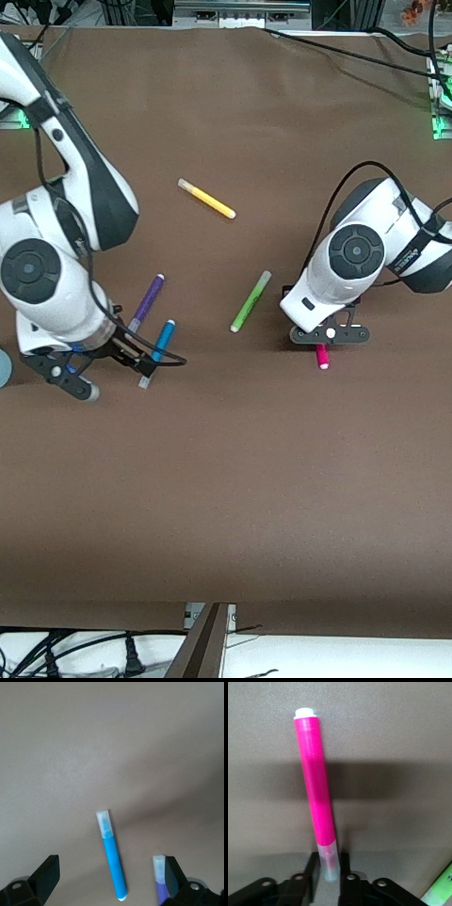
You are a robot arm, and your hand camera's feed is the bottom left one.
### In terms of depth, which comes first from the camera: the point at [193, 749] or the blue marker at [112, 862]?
The point at [193, 749] is the nearer one.

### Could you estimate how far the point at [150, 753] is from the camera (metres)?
About 0.217 metres from the camera.

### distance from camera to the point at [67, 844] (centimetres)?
The camera is 25.9 centimetres from the point at [67, 844].

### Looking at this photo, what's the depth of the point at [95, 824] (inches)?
It's 9.7 inches away.

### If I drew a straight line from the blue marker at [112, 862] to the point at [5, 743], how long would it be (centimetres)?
My estimate is 21.0 centimetres.

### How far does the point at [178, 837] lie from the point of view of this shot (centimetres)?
It's about 23.1 centimetres away.

